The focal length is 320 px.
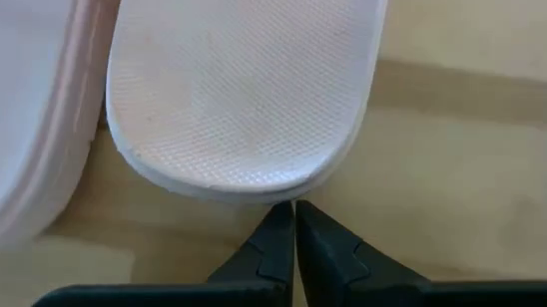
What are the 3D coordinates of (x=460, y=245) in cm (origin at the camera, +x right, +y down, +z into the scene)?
(6.9, 3.4, 11.9)

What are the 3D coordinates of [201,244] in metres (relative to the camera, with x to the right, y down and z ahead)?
(-0.027, 0.035, 0.122)

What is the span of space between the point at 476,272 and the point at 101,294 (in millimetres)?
128

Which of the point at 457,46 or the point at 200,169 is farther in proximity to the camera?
the point at 457,46

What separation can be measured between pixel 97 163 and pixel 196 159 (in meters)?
0.055

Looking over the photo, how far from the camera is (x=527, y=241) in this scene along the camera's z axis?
0.387 feet

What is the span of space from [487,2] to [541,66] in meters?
0.032

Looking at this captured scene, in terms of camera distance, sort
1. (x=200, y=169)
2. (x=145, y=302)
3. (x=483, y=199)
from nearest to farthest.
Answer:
1. (x=145, y=302)
2. (x=200, y=169)
3. (x=483, y=199)

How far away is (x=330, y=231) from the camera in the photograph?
81 millimetres

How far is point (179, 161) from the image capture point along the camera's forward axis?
96 millimetres

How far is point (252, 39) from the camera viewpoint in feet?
0.355

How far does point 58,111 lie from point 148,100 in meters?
0.045

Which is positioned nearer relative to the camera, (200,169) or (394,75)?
(200,169)

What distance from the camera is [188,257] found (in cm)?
12.2

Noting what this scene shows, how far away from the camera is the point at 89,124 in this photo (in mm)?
127

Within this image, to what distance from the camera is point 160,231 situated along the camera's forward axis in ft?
0.405

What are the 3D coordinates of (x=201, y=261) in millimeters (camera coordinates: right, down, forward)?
(-27, 41, 122)

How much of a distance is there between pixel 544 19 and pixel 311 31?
0.093 m

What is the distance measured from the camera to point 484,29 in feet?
0.412

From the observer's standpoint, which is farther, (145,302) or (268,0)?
(268,0)

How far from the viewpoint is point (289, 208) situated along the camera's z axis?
0.097 metres

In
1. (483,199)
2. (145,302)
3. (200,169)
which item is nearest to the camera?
(145,302)

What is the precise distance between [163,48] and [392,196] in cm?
9.7
